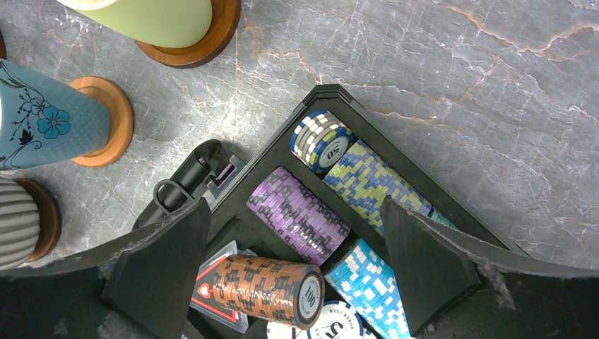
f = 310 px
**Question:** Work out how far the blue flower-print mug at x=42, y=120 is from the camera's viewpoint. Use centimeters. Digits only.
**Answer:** 21.7

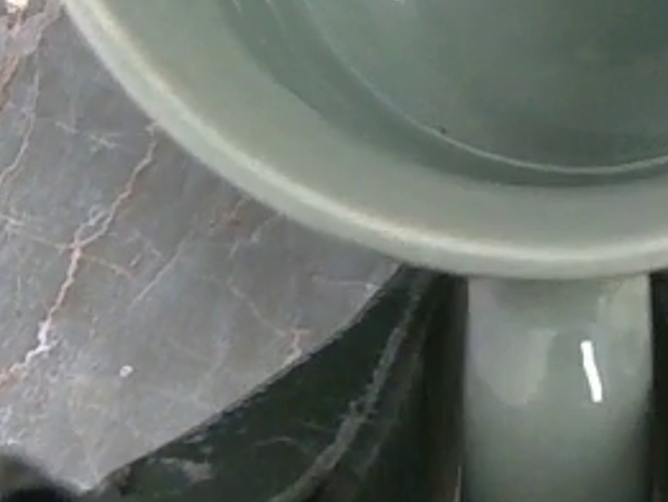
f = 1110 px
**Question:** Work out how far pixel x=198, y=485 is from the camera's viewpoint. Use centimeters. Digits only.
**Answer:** 7.7

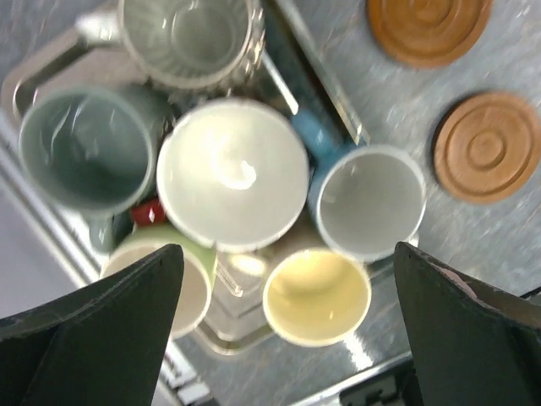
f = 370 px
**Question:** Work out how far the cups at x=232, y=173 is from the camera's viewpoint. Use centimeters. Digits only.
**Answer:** 32.6

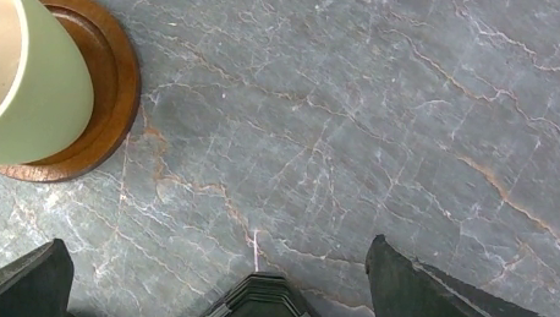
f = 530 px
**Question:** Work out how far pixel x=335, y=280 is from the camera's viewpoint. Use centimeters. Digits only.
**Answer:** 28.7

